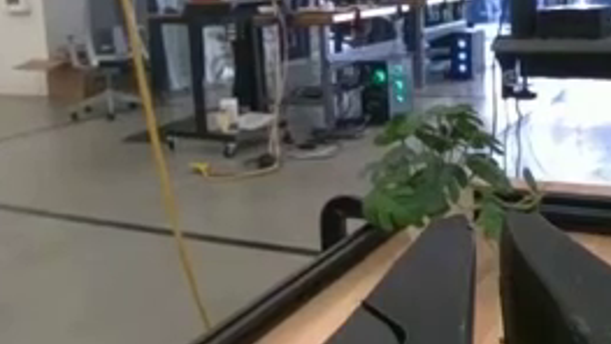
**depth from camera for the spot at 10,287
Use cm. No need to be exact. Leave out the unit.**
299

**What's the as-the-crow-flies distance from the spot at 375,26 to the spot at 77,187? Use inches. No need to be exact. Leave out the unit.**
86

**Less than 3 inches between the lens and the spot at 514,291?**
No

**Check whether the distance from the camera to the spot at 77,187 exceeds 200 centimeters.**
Yes

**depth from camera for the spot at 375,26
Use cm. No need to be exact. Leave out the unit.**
512

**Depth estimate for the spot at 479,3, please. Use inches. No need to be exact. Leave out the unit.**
206

